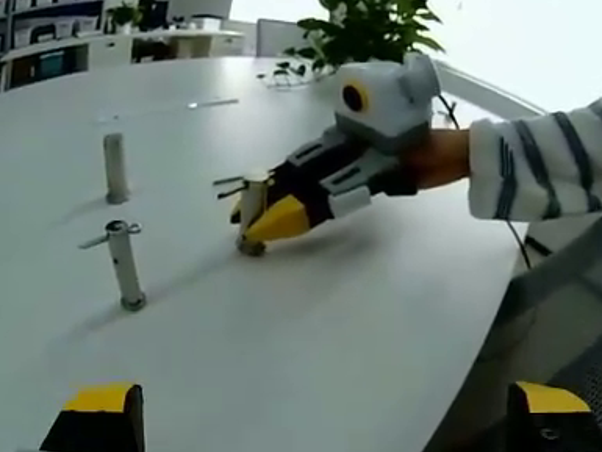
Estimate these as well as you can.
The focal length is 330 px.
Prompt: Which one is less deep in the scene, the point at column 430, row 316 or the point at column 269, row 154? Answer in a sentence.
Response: Of the point at column 430, row 316 and the point at column 269, row 154, the camera is closer to the point at column 430, row 316.

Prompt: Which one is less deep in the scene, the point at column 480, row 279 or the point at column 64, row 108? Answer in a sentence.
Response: Of the point at column 480, row 279 and the point at column 64, row 108, the camera is closer to the point at column 480, row 279.

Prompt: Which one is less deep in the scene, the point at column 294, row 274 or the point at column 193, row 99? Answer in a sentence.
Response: Of the point at column 294, row 274 and the point at column 193, row 99, the camera is closer to the point at column 294, row 274.

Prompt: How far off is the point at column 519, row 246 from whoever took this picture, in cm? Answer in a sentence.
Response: Seen from the camera, the point at column 519, row 246 lies at a depth of 37.1 cm.

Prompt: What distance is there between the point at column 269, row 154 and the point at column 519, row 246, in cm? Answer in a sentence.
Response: A straight line from the point at column 269, row 154 to the point at column 519, row 246 would be 36.1 cm long.

